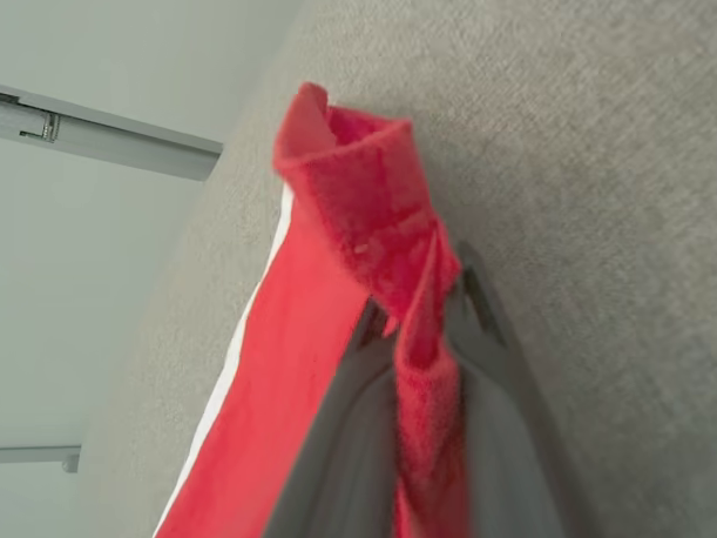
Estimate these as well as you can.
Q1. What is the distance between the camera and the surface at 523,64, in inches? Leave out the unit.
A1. 5.4

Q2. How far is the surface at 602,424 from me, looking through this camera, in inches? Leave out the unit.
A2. 4.3

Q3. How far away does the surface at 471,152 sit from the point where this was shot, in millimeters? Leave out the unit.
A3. 147

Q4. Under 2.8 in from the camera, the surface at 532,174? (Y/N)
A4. N.

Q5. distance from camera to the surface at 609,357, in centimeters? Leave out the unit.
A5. 11.0

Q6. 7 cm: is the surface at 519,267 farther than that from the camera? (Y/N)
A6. Y.

